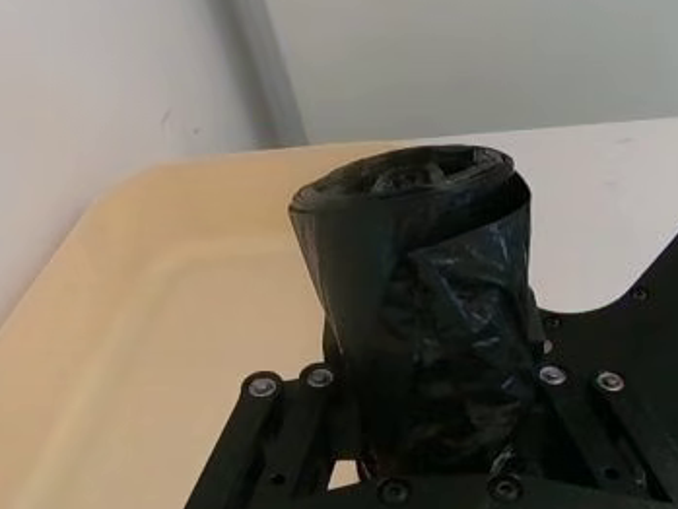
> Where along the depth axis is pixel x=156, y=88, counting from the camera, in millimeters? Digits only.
718
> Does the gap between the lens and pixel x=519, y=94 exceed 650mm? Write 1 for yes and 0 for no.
1
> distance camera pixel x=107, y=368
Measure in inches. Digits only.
22.7
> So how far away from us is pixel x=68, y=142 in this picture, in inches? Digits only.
23.1
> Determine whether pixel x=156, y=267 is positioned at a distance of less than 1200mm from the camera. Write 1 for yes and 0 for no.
1
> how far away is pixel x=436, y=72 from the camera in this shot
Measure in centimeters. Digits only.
85.5
